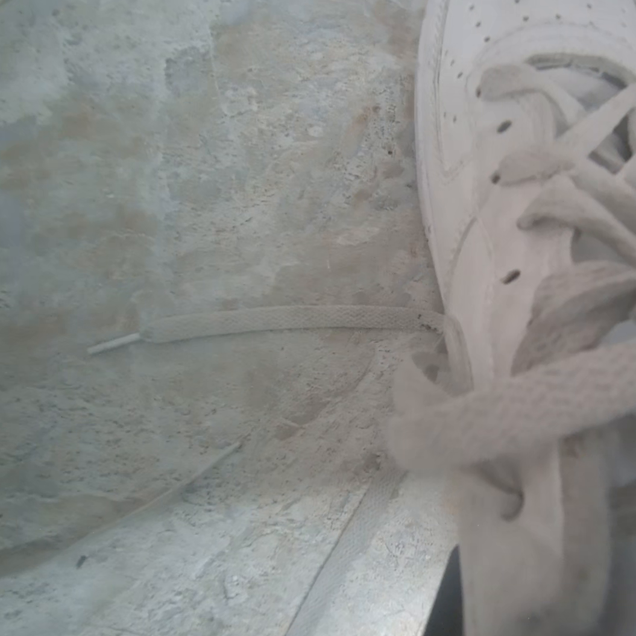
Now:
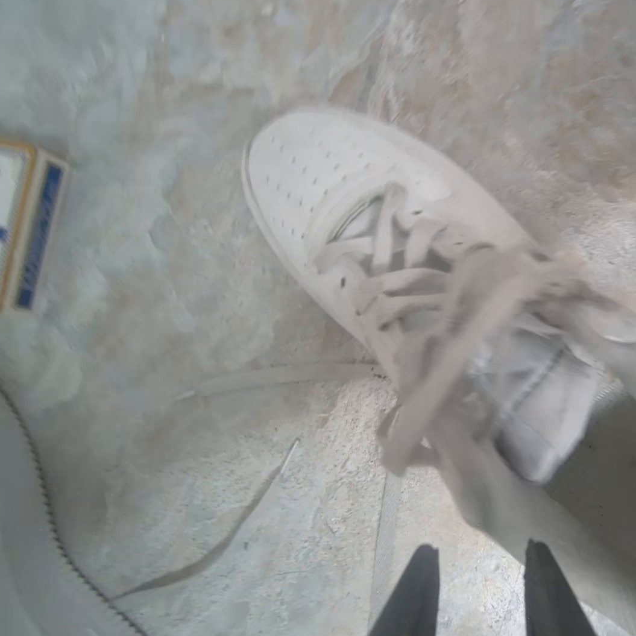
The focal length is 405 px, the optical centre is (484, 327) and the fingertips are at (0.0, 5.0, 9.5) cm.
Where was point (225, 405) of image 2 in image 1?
[156, 342]
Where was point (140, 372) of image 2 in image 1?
[48, 231]
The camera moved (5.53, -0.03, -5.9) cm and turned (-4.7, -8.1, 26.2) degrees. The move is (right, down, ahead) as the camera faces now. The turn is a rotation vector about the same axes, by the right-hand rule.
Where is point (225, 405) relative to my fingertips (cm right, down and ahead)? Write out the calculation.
In image 1: (156, 342)
Lens distortion: small
Corrected for the turn = (156, 342) rotated by (4.7, 8.1, -26.2) degrees = (271, 427)
Disparity in x = 271 − 225 = 46 px
Pixels from centre = 271 − 484 = -213 px
Depth = (focal length × move right − pixels from centre × move ahead) ÷ disparity = (405 × 5.53 − (-213) × (-5.9)) ÷ 46 = (2239.65 − 1256.7) ÷ 46 = 982.95 ÷ 46 = 21.4 cm
Right of the camera ≈ -13.7 cm
Down from the camera ≈ 3.8 cm
From the fingertips = (right, down, depth) − fingertips = (-13.7, 3.8, 21.4) − (0.0, 5.0, 9.5) = (-13.7, -1.2, 11.9) cm
Would the fingertips close on that exact spot? no
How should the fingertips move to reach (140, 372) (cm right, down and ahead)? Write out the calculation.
In image 1: (48, 231)
Lens distortion: small, but non-square pixels can throw off triangulation
Depth ≈ 22.0 cm
Right of the camera = (x − centre x) × depth ÷ focal length = (140 − 484) × 22.0 ÷ 405 = -18.7 cm
Down from the camera = (y − centre y) × depth ÷ focal length = (372 − 327) × 22.0 ÷ 405 = 2.4 cm
From the fingertips = (right, down, depth) − fingertips = (-18.7, 2.4, 22.0) − (0.0, 5.0, 9.5) = (-18.7, -2.6, 12.5) cm
Would the fingertips close on that exact spot? no
